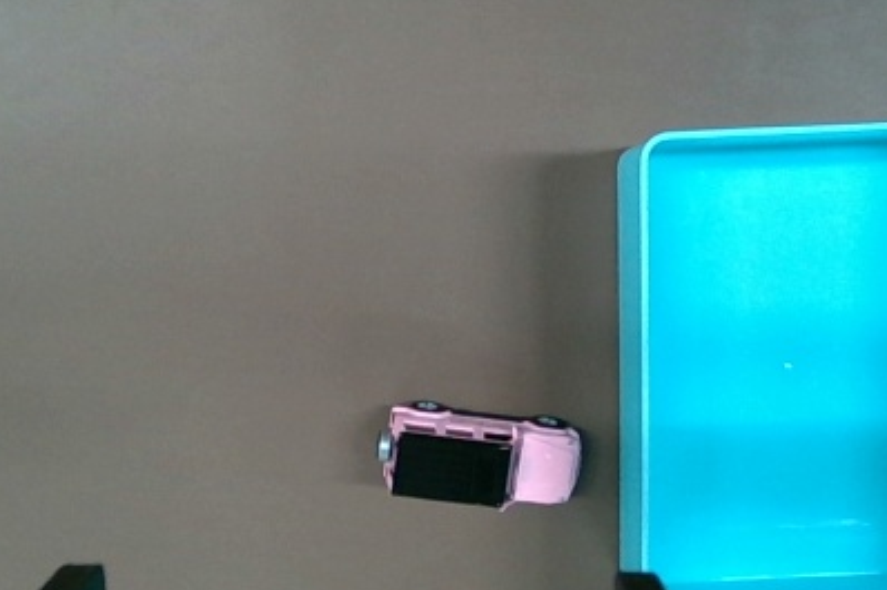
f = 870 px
Need the pink jeep toy at (x=442, y=453)'s length.
approx. 12.9 cm
What does the pink jeep toy at (x=442, y=453) measure across?
approx. 5.3 cm
